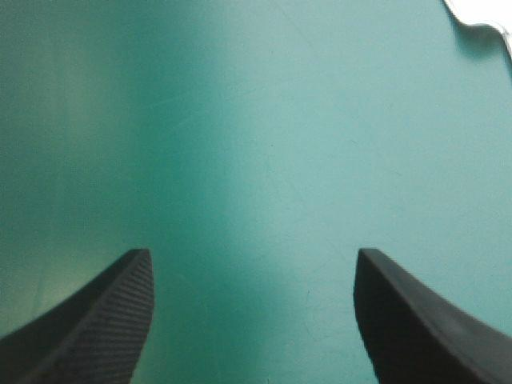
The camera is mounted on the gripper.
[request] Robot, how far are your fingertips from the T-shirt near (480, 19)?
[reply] about 38.5 cm
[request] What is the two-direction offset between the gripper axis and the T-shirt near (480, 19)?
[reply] right by 22.0 cm, up by 7.3 cm
